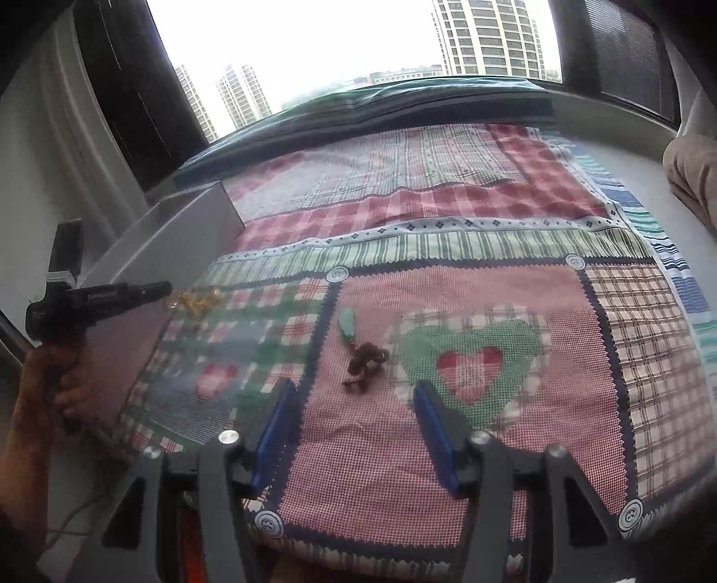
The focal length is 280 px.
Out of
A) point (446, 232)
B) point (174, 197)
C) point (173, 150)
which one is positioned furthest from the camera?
point (173, 150)

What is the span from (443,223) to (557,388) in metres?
0.207

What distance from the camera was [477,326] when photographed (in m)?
0.191

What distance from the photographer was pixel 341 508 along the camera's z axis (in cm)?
13.4

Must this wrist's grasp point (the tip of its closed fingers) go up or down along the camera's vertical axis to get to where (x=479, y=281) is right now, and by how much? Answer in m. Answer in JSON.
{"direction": "up", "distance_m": 0.061}

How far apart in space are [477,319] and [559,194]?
25.2cm

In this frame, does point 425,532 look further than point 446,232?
No

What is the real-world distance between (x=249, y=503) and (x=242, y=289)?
0.238 metres

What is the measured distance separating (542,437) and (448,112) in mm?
660

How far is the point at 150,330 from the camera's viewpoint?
1.050ft

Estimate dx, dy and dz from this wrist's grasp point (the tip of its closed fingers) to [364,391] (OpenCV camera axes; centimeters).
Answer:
(0.6, 2.0, 5.6)

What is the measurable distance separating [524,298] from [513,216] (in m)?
0.124

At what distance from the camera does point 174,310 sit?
33.0 centimetres

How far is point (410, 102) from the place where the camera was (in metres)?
0.500

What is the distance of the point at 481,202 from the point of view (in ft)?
0.959

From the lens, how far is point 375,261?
26.9 cm

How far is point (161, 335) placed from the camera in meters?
0.303

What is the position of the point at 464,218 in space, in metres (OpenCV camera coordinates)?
(0.124, -0.101, 0.277)

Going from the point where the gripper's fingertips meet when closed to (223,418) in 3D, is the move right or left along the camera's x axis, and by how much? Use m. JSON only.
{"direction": "left", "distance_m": 0.110}

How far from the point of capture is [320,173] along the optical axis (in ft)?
1.628

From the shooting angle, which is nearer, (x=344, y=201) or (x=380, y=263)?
(x=380, y=263)

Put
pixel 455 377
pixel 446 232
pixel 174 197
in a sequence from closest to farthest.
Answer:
pixel 455 377 < pixel 446 232 < pixel 174 197

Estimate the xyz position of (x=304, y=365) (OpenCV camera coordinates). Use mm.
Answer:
(-39, 44, 213)

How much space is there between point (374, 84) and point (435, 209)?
1.968ft

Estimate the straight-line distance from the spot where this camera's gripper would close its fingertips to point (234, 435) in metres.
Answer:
0.068

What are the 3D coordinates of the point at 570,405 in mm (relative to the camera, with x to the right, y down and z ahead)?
(143, 63, 131)

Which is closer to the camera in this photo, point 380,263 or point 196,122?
point 380,263
